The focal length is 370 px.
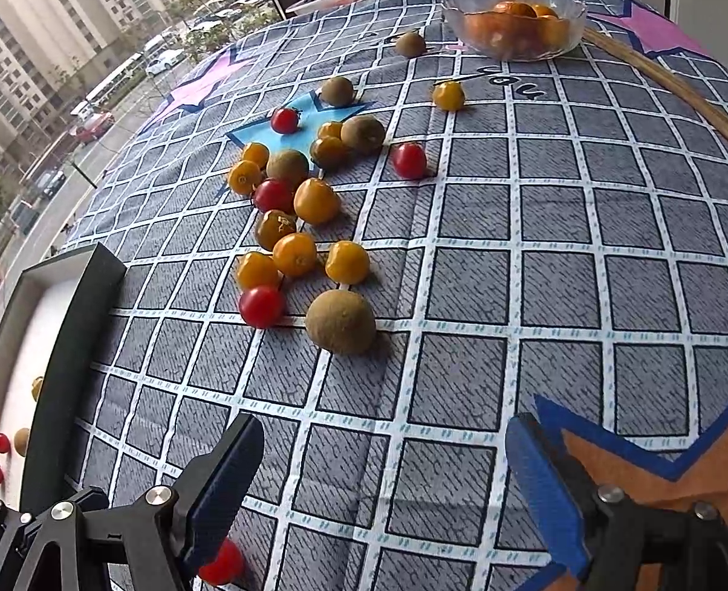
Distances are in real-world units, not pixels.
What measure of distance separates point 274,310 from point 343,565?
113mm

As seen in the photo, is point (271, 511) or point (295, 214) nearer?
point (271, 511)

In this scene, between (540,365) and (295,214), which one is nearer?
(540,365)

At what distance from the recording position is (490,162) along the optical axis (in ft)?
0.617

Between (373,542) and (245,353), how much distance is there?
4.16 inches

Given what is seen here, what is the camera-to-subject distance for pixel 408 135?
22.0 centimetres

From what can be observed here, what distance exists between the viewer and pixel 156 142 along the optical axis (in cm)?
38.9

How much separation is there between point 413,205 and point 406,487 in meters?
0.133

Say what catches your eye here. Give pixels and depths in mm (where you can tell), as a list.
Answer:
- wooden stick (713, 120)
- large brown fruit (341, 321): 139 mm

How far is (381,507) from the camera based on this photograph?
118 millimetres

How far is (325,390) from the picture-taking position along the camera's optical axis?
0.489ft

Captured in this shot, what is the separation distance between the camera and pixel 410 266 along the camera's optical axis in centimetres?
16.7

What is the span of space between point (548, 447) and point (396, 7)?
532mm

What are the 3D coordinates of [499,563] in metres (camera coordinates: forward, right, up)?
(0.095, 0.045, -0.089)

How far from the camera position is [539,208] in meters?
0.163

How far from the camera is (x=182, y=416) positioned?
0.165 metres

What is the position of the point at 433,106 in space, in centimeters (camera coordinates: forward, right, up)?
(23.3, 4.6, 13.2)

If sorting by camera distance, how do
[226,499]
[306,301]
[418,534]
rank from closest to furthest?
[226,499] < [418,534] < [306,301]
